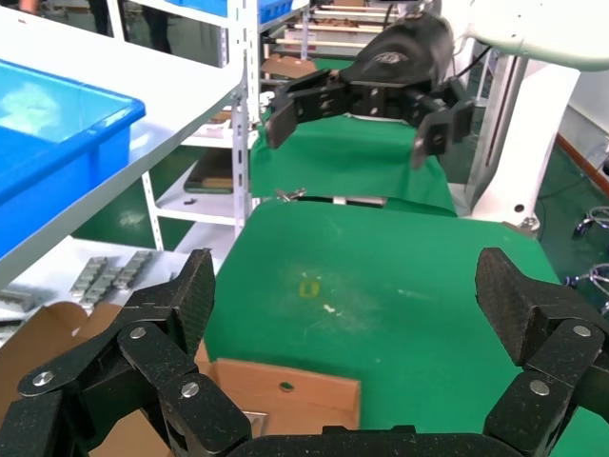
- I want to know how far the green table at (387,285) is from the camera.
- 70.1 cm
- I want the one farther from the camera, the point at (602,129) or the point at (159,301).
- The point at (602,129)
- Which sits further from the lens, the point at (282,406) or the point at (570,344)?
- The point at (282,406)
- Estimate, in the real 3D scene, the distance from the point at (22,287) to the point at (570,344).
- 99.1 cm
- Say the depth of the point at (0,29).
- 74.3 cm
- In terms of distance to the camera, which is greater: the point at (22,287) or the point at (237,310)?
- The point at (22,287)
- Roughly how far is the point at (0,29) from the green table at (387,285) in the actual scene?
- 81.3 cm
